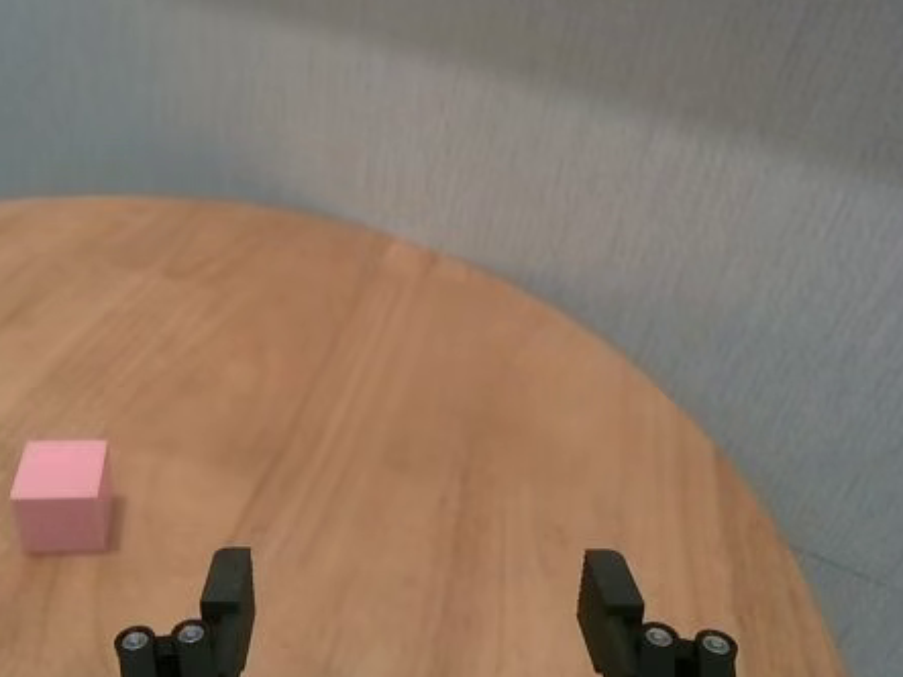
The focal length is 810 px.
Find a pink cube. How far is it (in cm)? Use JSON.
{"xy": [62, 496], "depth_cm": 28.2}
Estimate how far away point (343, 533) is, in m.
0.32
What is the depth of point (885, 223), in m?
0.39
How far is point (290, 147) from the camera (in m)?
0.54
